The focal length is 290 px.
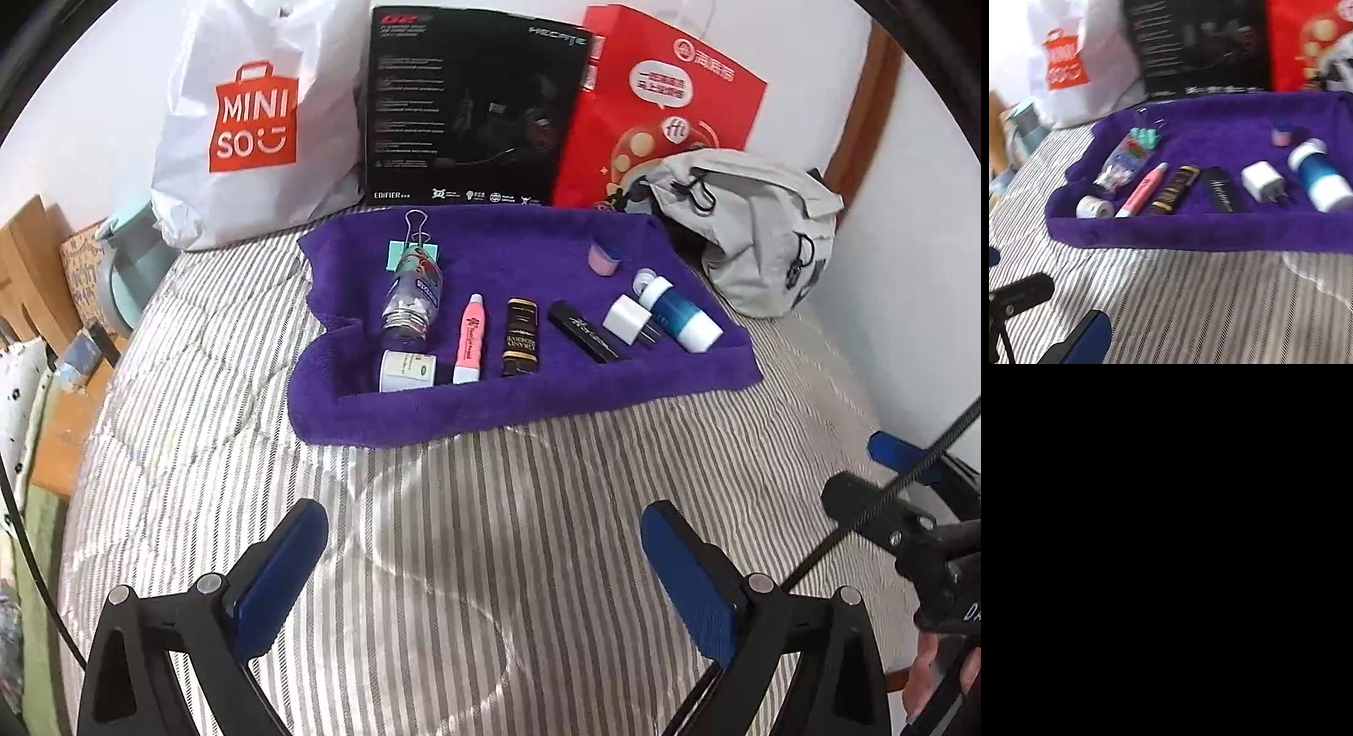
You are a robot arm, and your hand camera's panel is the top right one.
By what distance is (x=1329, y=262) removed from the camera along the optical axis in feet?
0.663

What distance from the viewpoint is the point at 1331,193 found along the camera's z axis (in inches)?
8.29

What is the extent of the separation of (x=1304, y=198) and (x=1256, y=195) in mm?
47

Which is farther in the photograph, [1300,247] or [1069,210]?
[1069,210]

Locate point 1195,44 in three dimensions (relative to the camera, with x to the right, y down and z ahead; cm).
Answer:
(2.7, -20.2, 39.1)

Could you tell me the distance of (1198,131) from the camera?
1.250ft

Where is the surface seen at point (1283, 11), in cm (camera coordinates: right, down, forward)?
(12.2, -21.9, 29.3)

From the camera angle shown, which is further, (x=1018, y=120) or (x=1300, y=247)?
(x=1018, y=120)

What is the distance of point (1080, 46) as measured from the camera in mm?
385

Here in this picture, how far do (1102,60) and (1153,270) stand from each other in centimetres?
33.1

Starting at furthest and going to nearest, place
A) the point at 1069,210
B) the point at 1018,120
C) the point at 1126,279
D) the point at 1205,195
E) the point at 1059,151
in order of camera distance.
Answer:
the point at 1018,120 > the point at 1059,151 > the point at 1069,210 > the point at 1205,195 > the point at 1126,279

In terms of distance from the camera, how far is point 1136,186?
339mm

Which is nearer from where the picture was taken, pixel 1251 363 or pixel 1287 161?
pixel 1251 363

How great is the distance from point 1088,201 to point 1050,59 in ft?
0.913

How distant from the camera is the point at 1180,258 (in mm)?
253

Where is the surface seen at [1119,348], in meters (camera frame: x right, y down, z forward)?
(-0.049, 0.133, 0.208)

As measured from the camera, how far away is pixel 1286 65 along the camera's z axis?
1.131 ft

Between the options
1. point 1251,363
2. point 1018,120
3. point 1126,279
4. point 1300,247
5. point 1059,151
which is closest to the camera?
point 1251,363

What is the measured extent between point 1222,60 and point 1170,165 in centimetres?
18.0

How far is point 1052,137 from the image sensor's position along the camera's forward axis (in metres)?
0.545

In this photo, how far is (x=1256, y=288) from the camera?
210 millimetres

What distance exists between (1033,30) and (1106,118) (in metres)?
0.232

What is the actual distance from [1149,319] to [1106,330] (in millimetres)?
128
